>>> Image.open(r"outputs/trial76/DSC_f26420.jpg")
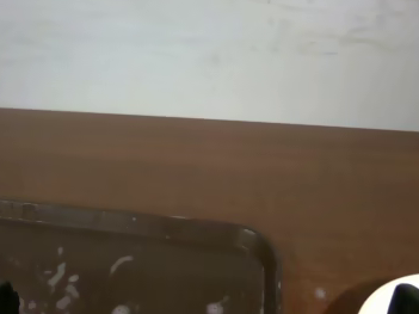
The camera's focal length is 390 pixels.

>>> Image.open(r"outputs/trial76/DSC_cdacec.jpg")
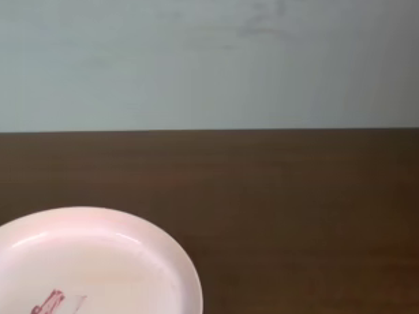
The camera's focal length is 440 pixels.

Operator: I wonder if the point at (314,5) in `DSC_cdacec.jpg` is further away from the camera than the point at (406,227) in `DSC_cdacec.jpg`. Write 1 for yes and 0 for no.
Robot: 1
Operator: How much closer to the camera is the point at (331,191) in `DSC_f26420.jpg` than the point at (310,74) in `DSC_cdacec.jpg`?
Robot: 17.3 centimeters
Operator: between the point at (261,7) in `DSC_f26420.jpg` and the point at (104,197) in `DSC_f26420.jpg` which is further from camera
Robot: the point at (261,7) in `DSC_f26420.jpg`
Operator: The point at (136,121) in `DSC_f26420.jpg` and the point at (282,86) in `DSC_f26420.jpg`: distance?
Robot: 24.1 centimeters
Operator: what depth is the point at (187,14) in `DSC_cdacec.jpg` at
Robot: 57.5 centimeters
